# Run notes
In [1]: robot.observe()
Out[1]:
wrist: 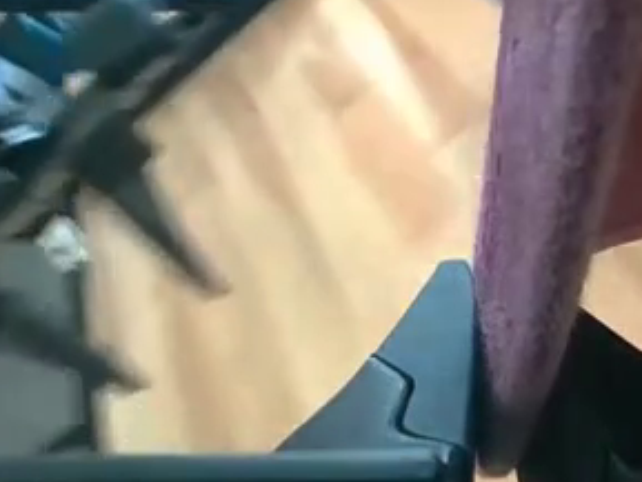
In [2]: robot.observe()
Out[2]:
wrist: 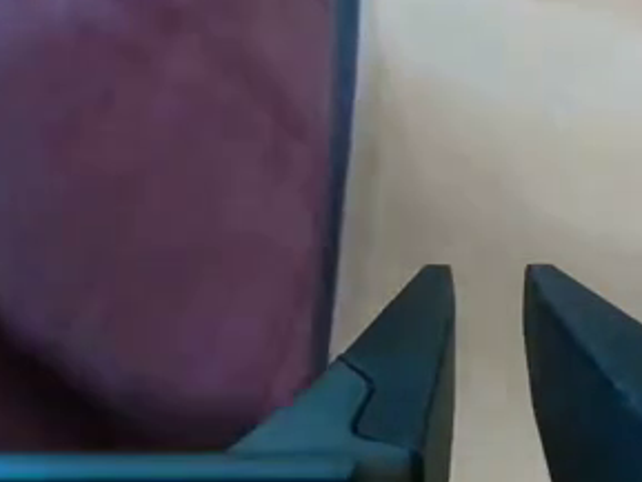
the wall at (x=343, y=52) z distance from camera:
16.7cm
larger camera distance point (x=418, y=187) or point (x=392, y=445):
point (x=418, y=187)
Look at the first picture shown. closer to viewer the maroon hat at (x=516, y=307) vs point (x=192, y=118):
the maroon hat at (x=516, y=307)
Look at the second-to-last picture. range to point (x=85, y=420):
53.0cm
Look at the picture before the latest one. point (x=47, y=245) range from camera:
65.2cm
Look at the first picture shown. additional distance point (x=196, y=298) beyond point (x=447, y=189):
10.3cm
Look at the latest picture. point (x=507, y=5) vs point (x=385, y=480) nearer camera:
point (x=385, y=480)
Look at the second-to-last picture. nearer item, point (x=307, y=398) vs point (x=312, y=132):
point (x=307, y=398)
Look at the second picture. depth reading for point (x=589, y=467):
7.6cm
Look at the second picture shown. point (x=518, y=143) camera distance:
15.9cm
